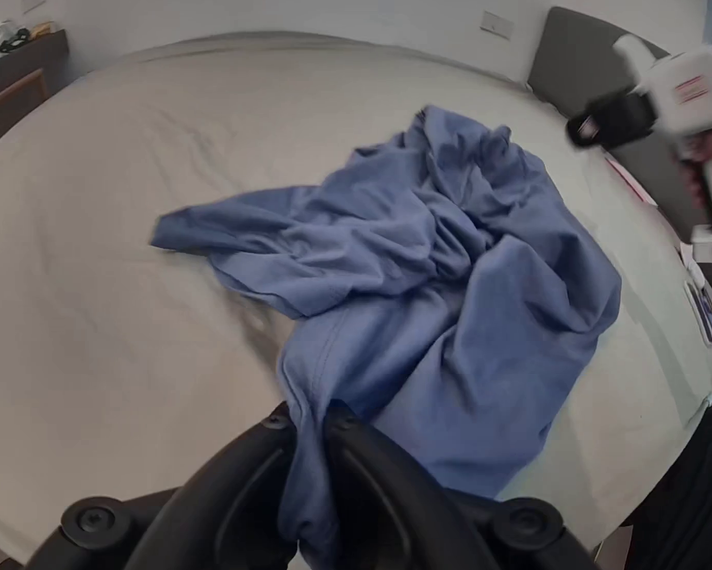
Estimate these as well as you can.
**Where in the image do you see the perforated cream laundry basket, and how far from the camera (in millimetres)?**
The camera can't see the perforated cream laundry basket from here.

**Could you estimate how far the shirt @ (417,265) is from the camera (millimetres)?**
196 mm

